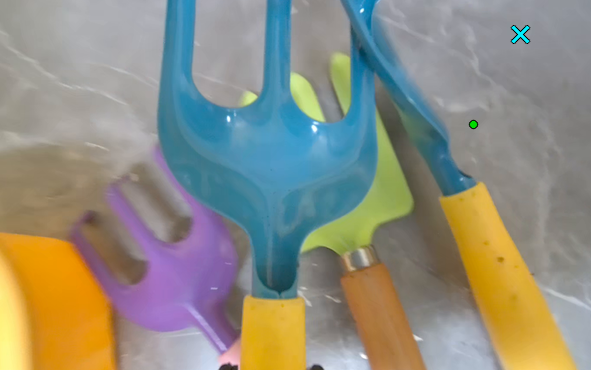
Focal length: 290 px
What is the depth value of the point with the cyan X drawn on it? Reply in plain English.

The distance from the camera to the point with the cyan X drawn on it comes out to 176 millimeters.

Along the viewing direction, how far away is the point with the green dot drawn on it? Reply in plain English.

Looking through the camera, the point with the green dot drawn on it is about 169 millimeters away.

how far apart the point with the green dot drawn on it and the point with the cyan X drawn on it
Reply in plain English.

A straight line from the point with the green dot drawn on it to the point with the cyan X drawn on it would be 51 millimeters long.

